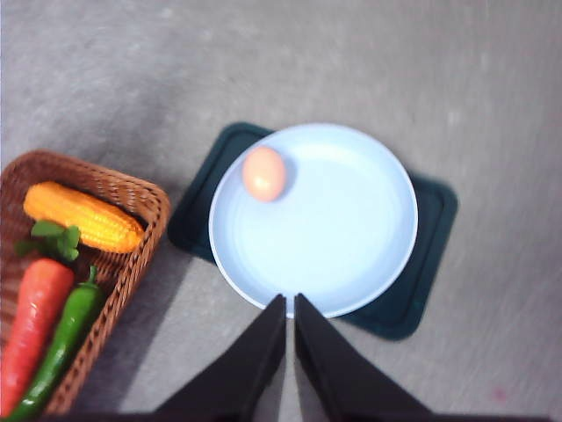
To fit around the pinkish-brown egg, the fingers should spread forty-three millimetres.
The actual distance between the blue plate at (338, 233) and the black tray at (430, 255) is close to eighty-seven millimetres.
